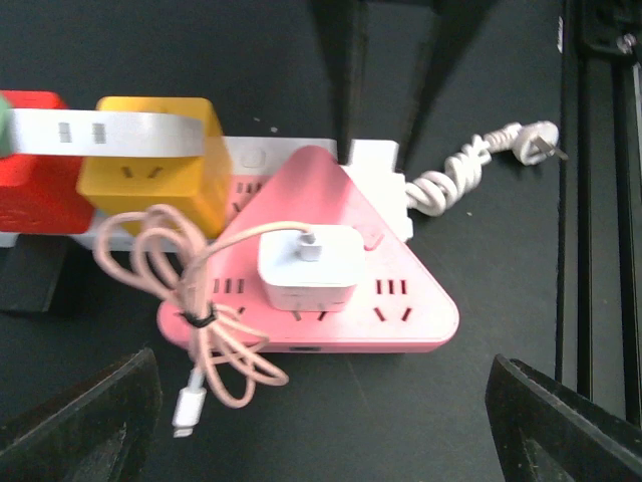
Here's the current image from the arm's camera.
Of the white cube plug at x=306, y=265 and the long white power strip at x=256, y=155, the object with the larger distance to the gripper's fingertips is the long white power strip.
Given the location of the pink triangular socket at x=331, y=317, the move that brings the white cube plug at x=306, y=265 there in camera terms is 1.1cm right, 2.7cm down and 3.4cm forward.
